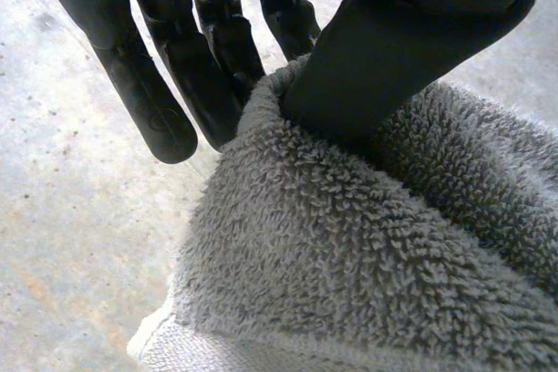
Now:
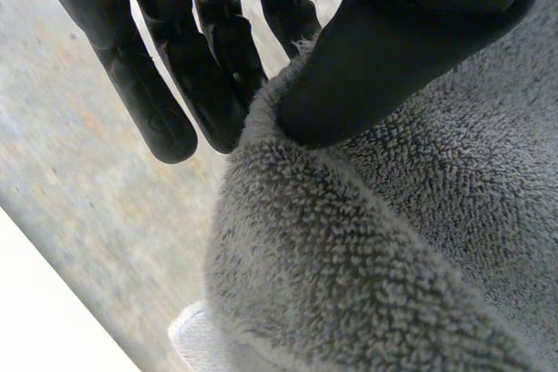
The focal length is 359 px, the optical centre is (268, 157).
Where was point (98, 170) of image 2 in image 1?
[41, 349]
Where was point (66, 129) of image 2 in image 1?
[7, 303]
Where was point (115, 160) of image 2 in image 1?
[64, 334]
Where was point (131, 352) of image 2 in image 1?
out of view
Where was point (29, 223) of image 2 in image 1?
out of view
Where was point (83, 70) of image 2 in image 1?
[34, 232]
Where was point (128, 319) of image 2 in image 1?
out of view
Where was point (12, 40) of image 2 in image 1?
out of view
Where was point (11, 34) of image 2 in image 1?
out of view
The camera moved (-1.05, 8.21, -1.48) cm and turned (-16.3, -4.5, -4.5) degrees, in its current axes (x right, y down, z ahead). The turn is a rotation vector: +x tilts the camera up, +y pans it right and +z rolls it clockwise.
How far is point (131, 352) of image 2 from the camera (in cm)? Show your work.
In image 1: out of view, so can't triangulate
Depth ≈ 67.4 cm
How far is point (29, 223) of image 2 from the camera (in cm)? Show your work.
In image 1: out of view, so can't triangulate
Depth ≈ 66.0 cm
